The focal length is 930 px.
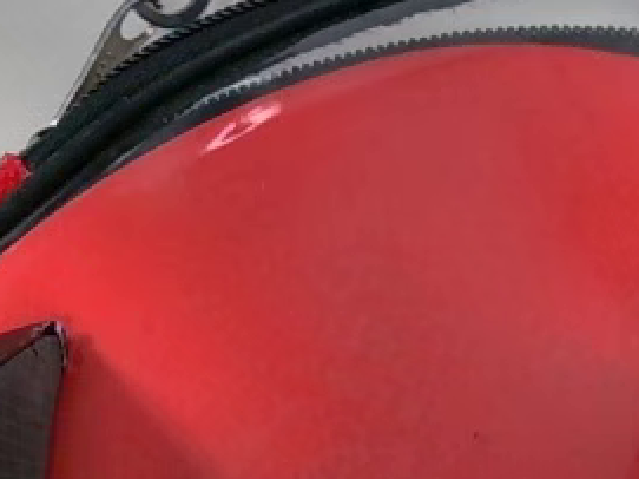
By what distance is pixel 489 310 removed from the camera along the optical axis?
0.11 m

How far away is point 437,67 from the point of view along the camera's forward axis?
11.5 centimetres

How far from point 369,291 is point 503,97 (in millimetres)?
30

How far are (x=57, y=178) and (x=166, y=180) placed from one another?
0.02 meters

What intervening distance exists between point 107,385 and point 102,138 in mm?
34

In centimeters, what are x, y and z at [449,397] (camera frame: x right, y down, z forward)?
(1.4, 1.7, 10.3)

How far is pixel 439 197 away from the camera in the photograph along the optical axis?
11.2 centimetres

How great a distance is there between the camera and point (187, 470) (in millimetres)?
98

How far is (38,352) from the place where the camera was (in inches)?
3.59

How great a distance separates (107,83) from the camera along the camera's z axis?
121mm

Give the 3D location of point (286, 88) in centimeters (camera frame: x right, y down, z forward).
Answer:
(-0.4, -1.8, 11.4)

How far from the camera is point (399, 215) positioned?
0.11m

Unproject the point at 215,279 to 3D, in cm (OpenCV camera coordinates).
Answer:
(-1.2, 0.5, 10.7)

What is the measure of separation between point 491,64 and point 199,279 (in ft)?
0.15

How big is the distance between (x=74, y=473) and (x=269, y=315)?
1.08 inches

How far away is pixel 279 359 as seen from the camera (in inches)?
4.09

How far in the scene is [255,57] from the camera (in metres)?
0.13
